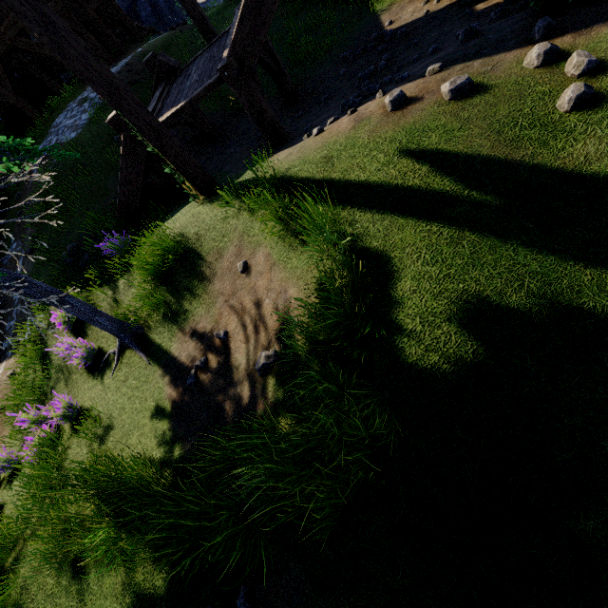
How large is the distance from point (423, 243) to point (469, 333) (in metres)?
1.07

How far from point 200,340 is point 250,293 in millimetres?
1320

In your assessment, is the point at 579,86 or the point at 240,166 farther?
the point at 240,166

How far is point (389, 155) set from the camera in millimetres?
3916

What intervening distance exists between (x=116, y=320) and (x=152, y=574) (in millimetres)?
4272

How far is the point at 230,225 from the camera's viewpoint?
532 centimetres

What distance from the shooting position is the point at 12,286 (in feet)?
15.5

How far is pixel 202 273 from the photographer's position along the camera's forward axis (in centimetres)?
557

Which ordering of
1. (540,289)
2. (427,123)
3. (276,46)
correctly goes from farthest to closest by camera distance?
1. (276,46)
2. (427,123)
3. (540,289)

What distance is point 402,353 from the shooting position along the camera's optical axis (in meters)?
2.99

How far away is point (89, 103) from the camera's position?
497 inches

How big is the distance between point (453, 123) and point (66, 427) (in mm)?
8638

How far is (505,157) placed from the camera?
3.34 metres

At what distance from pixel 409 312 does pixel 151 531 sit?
358cm

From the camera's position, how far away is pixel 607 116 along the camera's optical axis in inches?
122

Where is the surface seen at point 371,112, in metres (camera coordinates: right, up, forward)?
(1.01, 2.86, 4.54)

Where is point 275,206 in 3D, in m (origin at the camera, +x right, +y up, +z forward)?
(-0.40, 1.40, 4.38)

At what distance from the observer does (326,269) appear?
12.8ft

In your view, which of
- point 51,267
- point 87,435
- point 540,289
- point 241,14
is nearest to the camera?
point 540,289

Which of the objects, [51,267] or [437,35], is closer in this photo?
[437,35]

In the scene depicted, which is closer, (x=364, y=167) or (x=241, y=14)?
(x=364, y=167)

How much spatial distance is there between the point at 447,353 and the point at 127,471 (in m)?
4.21

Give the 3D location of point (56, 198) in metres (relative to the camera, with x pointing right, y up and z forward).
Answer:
(-8.24, 3.53, 10.12)
